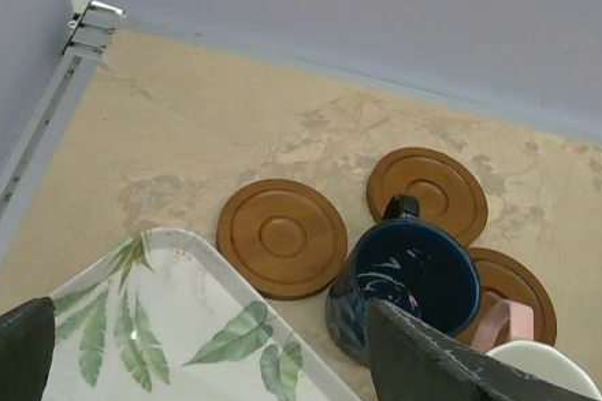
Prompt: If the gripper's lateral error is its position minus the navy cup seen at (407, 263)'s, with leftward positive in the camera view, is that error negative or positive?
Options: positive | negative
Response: positive

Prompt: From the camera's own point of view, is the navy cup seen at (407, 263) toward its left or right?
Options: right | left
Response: right

